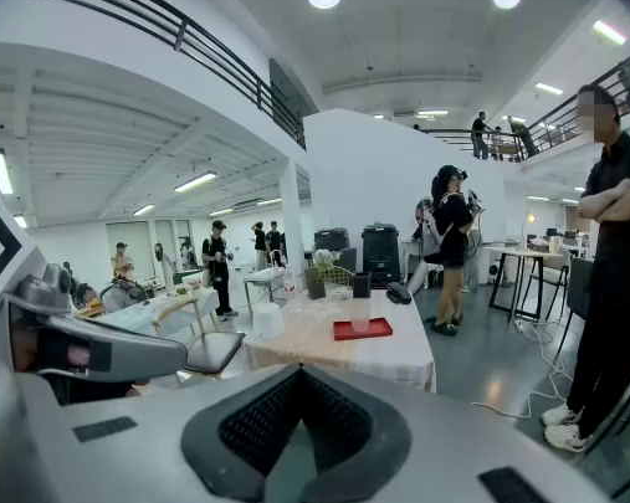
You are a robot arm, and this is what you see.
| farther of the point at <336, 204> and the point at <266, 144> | point at <336, 204> |
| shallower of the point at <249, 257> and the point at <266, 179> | point at <266, 179> |
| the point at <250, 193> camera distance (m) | 4.74 |
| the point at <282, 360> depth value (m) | 0.52 |
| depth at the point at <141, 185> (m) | 2.75 |
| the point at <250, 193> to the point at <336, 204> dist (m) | 2.50 |
